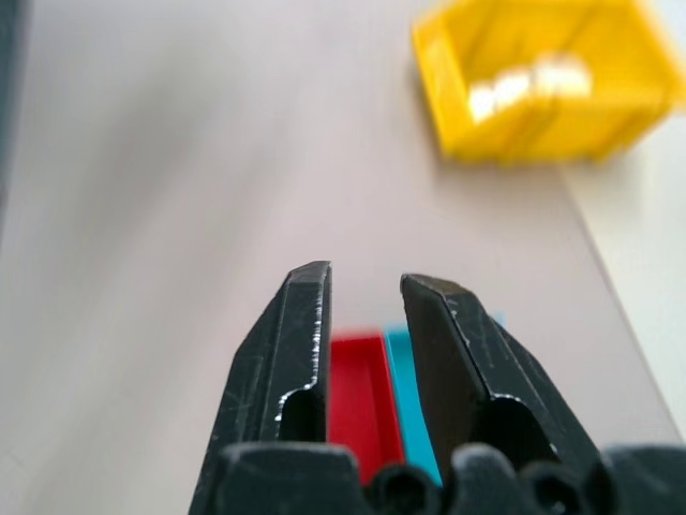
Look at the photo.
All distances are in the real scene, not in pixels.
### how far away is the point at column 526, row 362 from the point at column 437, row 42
33.0 cm.

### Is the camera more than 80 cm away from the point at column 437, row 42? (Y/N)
N.

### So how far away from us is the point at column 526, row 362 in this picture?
6.5 cm.

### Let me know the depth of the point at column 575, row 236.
32.8 cm.

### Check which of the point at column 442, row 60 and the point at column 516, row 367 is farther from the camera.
The point at column 442, row 60.

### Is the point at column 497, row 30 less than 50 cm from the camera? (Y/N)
Y.

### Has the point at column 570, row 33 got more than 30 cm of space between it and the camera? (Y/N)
Y.

